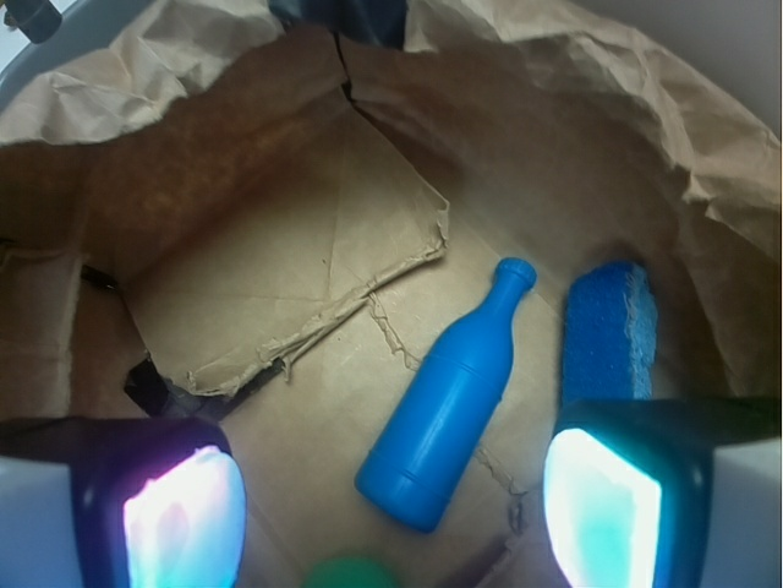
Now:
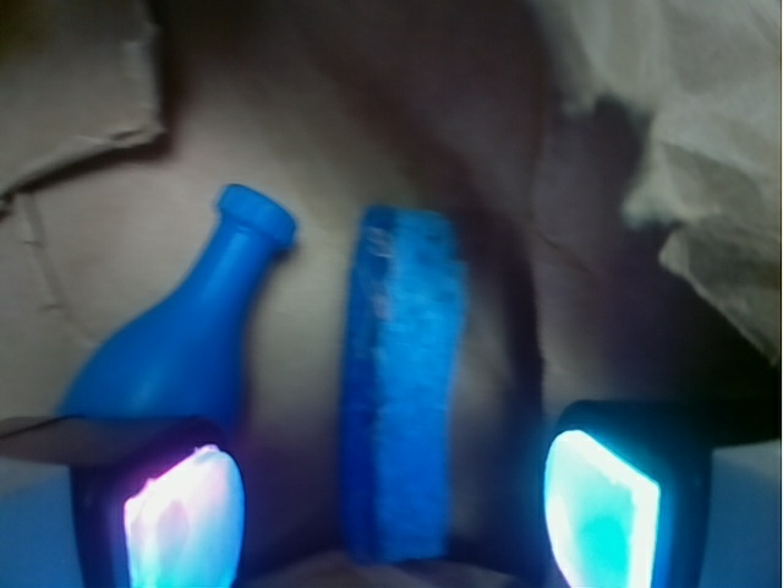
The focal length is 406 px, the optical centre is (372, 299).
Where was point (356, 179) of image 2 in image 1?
[541, 254]
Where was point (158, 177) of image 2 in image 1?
[440, 273]
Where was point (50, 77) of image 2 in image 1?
[372, 233]
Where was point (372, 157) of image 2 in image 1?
[547, 241]
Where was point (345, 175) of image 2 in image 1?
[535, 253]
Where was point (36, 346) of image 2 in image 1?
[393, 372]
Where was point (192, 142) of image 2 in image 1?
[453, 253]
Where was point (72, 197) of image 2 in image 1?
[398, 291]
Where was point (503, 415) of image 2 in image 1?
[660, 367]
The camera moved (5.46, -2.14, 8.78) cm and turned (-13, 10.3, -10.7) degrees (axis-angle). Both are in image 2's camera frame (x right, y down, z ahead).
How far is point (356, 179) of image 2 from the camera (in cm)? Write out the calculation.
Match in image 1: (541, 254)
Lens distortion: small
With the camera's turn undone = (541, 254) rotated by (13, -10.3, 10.7) degrees = (480, 188)
Shift in x = 480 - 356 = 124 px
Pixels from centre = 480 - 372 = 108 px
Depth = (focal length × move right - pixels from centre × move ahead) / shift = (406 × 5.46 - 108 × 8.78) / 124 = (2216.76 - 948.24) / 124 = 1268.52 / 124 = 10.2 cm
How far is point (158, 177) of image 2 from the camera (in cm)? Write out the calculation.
Match in image 1: (440, 273)
Lens distortion: small
With the camera's turn undone = (440, 273) rotated by (13, -10.3, 10.7) degrees = (380, 186)
Shift in x = 380 - 158 = 222 px
Pixels from centre = 380 - 372 = 8 px
Depth = (focal length × move right - pixels from centre × move ahead) / shift = (406 × 5.46 - 8 × 8.78) / 222 = (2216.76 - 70.24) / 222 = 2146.52 / 222 = 9.7 cm
